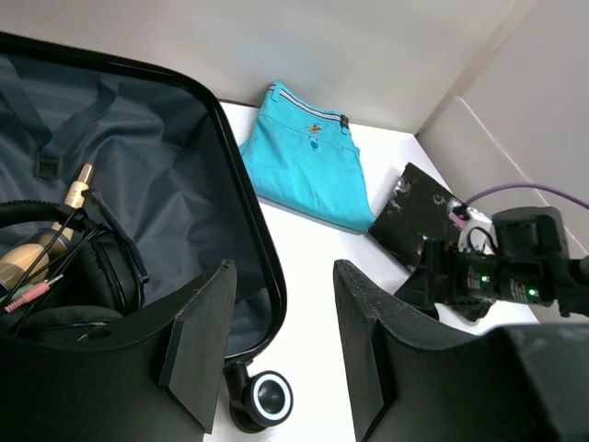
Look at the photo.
Q1. The distance from the gripper fingertips to the black wheel seen at [269, 393] is what?
A1. About 28.6 centimetres

